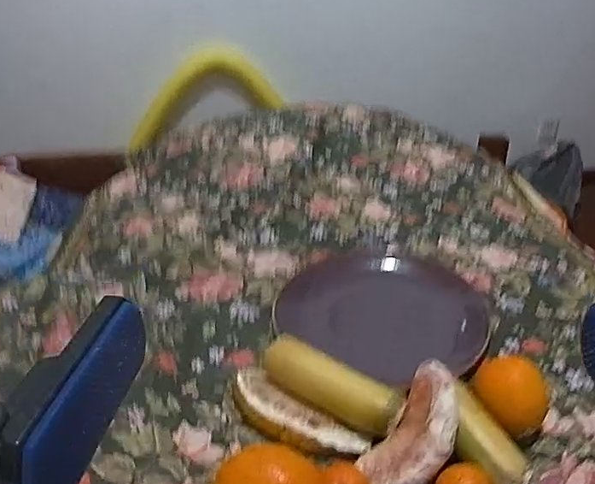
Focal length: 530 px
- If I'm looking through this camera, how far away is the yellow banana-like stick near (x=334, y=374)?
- 369 millimetres
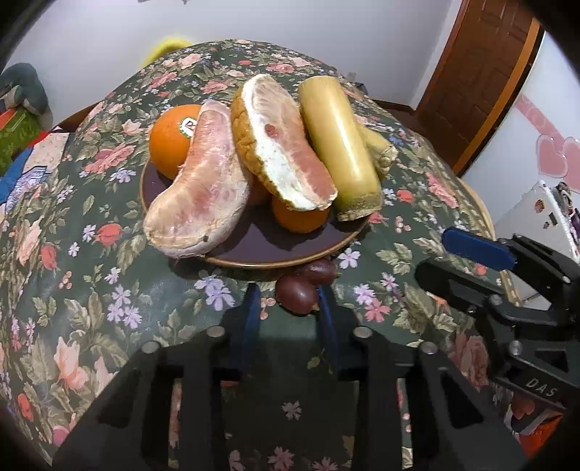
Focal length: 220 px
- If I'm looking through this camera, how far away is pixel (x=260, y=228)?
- 148 millimetres
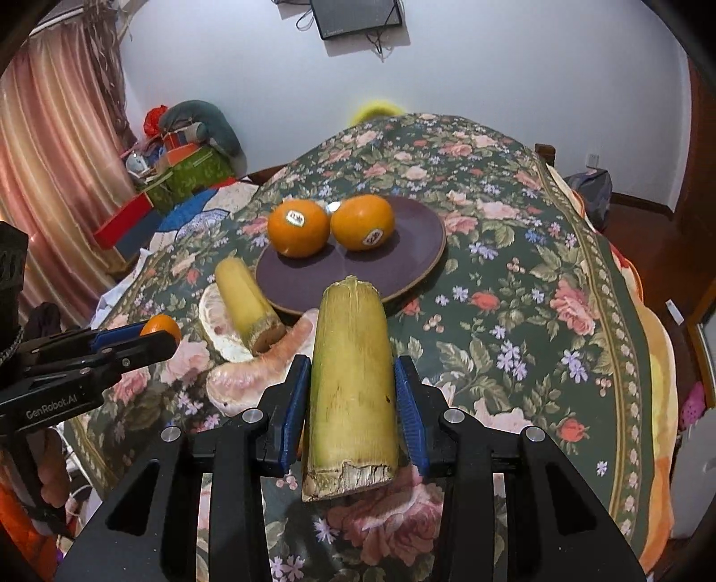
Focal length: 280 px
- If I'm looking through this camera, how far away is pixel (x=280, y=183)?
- 571 millimetres
